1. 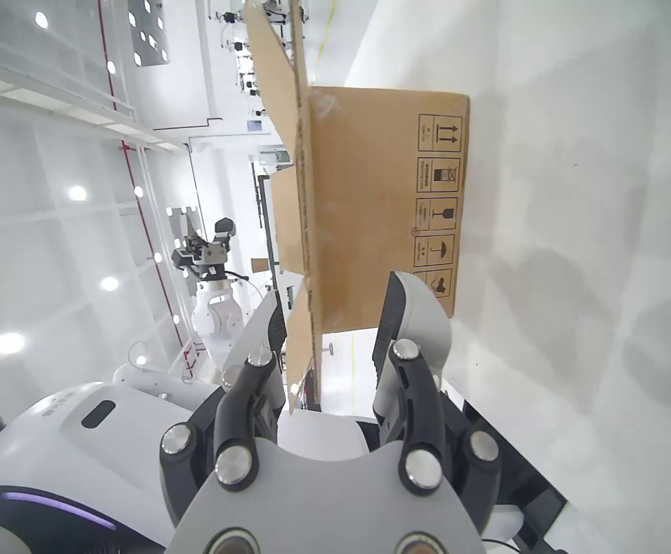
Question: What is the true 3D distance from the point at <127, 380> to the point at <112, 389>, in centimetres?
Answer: 19.9

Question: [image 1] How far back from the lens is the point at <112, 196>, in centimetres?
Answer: 487.6

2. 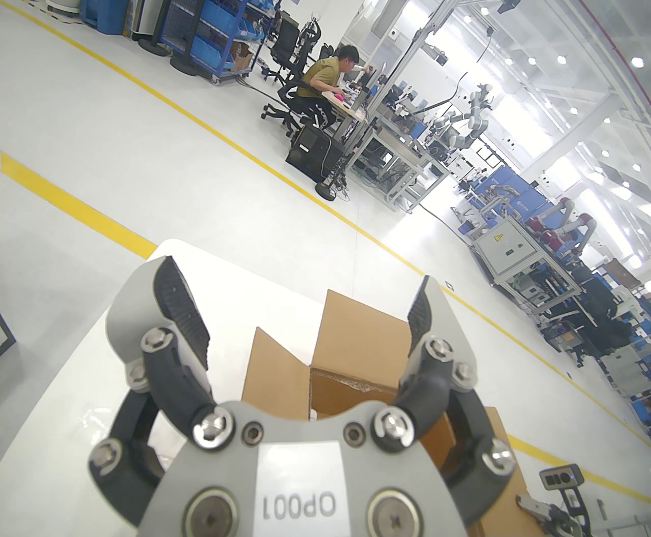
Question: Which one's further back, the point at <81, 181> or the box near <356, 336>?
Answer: point at <81, 181>

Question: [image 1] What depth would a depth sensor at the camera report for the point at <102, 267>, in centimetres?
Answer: 456.9

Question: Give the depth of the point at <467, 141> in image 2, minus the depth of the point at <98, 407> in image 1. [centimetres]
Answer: 285.0

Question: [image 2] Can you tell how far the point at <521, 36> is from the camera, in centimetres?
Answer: 463.1

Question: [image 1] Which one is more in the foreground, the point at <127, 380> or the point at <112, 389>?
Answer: point at <112, 389>

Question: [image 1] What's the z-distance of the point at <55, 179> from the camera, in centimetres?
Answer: 366.4

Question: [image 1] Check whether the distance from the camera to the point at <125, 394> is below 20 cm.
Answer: no

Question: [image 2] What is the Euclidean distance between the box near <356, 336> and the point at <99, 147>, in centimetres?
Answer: 187.2

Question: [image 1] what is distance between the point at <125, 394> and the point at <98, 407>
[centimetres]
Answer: 4.6

